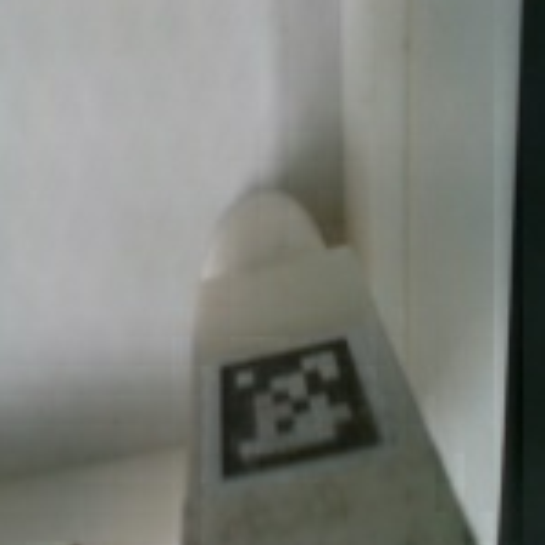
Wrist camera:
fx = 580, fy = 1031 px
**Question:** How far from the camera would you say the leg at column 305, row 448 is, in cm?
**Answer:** 7.3 centimeters

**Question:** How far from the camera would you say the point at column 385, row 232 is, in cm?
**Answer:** 11.5 centimeters

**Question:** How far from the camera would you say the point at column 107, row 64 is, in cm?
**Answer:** 12.8 centimeters

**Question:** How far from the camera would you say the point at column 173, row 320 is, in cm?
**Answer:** 13.9 centimeters

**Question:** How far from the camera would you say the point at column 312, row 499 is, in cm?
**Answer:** 6.6 centimeters

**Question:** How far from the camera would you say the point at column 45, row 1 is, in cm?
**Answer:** 12.5 centimeters

